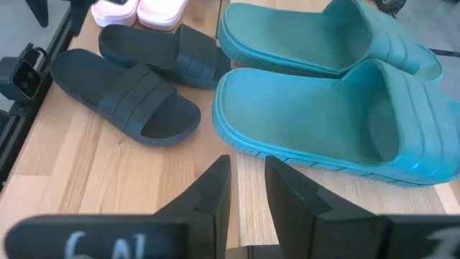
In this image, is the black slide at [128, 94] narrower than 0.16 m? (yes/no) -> yes
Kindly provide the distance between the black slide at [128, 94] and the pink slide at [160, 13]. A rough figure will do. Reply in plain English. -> Between the black slide at [128, 94] and the pink slide at [160, 13], the distance is 0.23 m.
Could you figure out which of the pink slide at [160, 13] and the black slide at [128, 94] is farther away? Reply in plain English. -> Comparing the pink slide at [160, 13] with the black slide at [128, 94], the object at greater depth is the pink slide.
